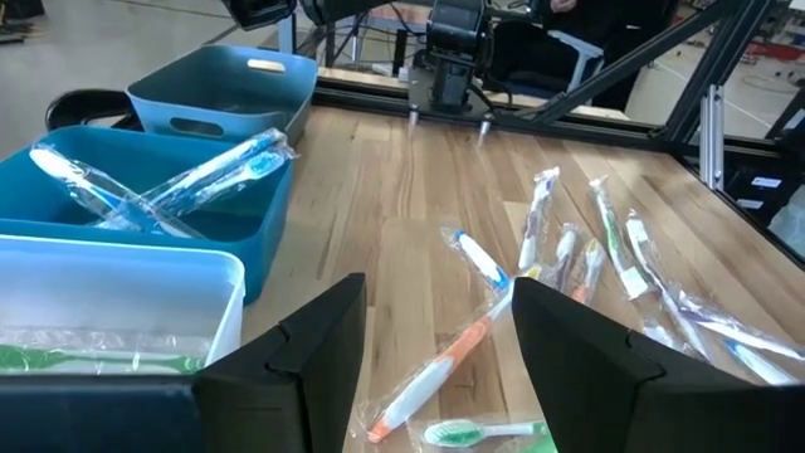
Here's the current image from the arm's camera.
Q: How far left/right must the TCP travel to sit in line with the teal bin @ [239, 222]? Tell me briefly.
A: 15.7 cm left, approximately.
Q: How far ahead of the fingertips, along the gripper's axis, is the green toothbrush @ [27, 359]? Tell me briefly.
A: About 6.7 cm, forward only.
Q: How far is the green toothbrush @ [27, 359] laterally from where the fingertips are? Tell me briefly.
A: 19.5 cm left to line up with the green toothbrush @ [27, 359].
Q: What up/down adjustment of the end effector, in its own frame, centers it on the green toothbrush @ [27, 359]? Tell me briefly.
A: That's 7.2 cm down, gripper frame.
